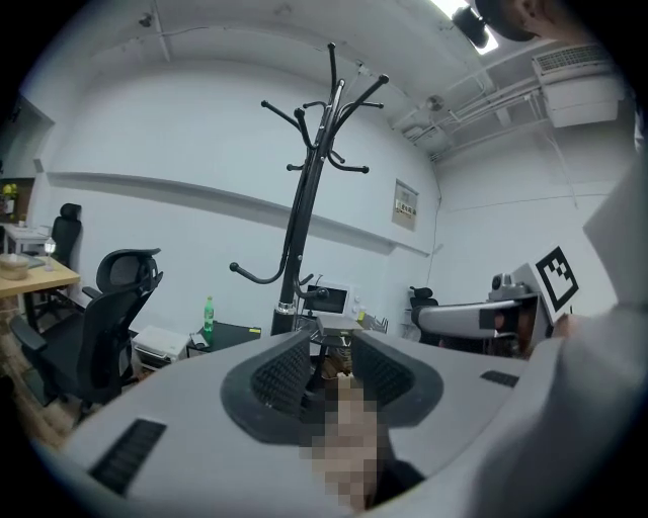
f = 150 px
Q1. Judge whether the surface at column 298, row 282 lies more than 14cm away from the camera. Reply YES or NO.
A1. YES

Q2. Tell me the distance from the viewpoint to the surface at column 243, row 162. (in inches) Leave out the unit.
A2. 40.3

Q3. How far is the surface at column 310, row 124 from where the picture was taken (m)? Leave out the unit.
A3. 1.180

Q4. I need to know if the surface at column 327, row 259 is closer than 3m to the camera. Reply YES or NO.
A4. YES

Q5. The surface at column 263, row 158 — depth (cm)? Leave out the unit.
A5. 107.9

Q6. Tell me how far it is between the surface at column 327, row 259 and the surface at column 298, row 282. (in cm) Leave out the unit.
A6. 113.1

